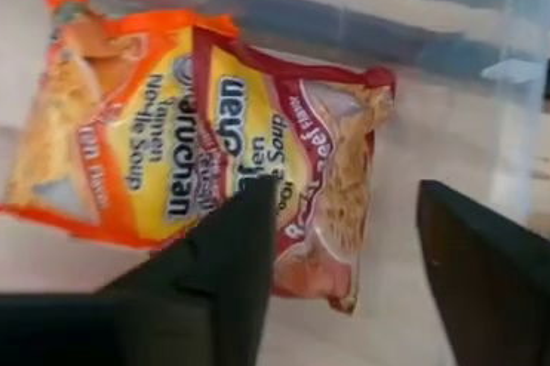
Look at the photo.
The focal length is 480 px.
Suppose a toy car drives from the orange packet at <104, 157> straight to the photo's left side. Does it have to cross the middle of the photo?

no

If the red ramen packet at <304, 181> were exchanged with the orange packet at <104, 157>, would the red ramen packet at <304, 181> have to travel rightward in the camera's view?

no

